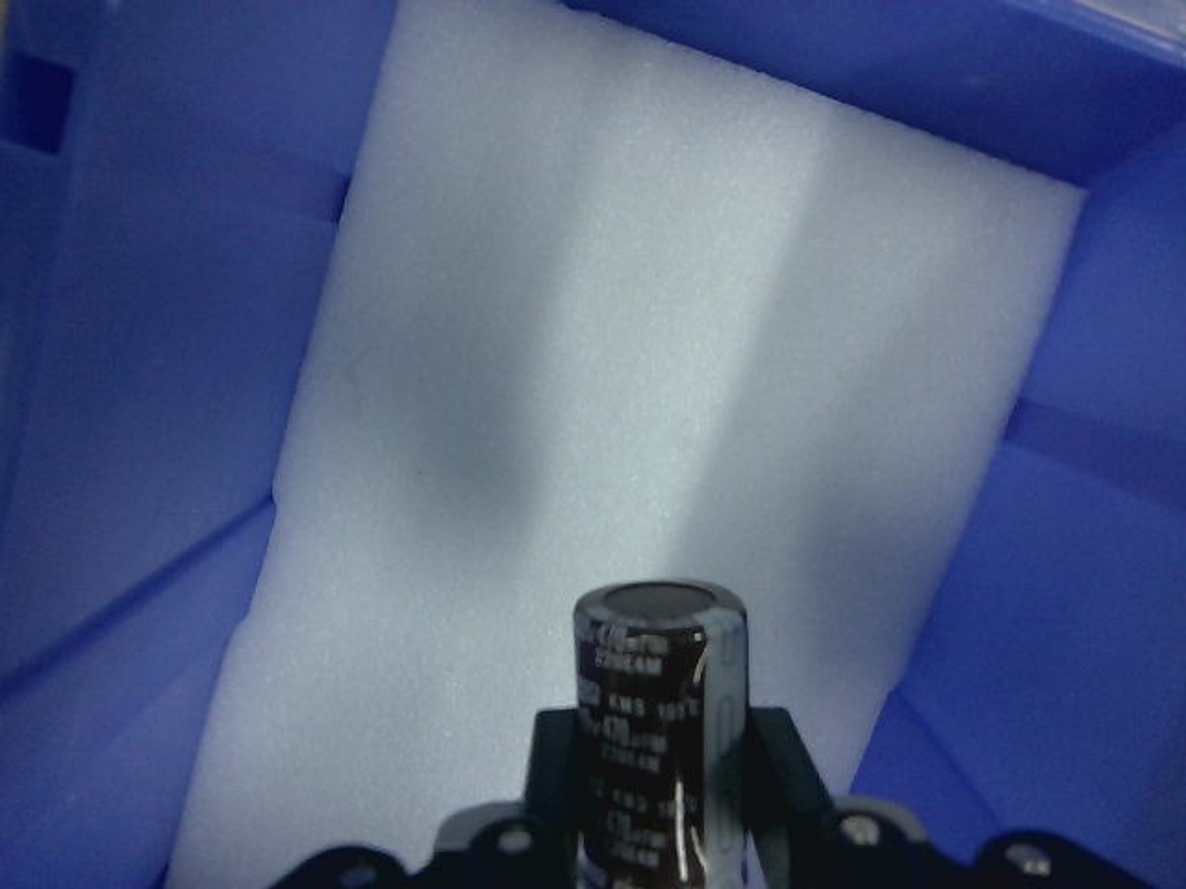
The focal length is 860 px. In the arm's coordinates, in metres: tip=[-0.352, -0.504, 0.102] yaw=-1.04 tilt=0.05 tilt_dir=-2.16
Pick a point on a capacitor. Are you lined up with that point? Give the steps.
Capacitor: pixel (660, 675)
Where the gripper would land: (662, 760)
Gap right in the picture ≈ -0.003 m
Gap up in the picture ≈ 0.027 m
Picture right, in the arm's axes = (cos(yaw), sin(yaw)) = (cos(-1.04), sin(-1.04)) = (0.506, -0.862)
Picture up, in the arm's axes = (-sin(yaw), cos(yaw)) = (0.862, 0.506)
Move = gap right · picture right + gap up · picture up = -0.003 · (0.506, -0.862) + 0.027 · (0.862, 0.506) = (0.022, 0.016) m
Target = tip + move = (-0.352, -0.504) + (0.022, 0.016) = (-0.330, -0.488) m
Distance to move = √(0.022² + 0.016²) = 0.027 m
Lined up (within 0.02 m)? 0.027 ≥ 0.02, so no
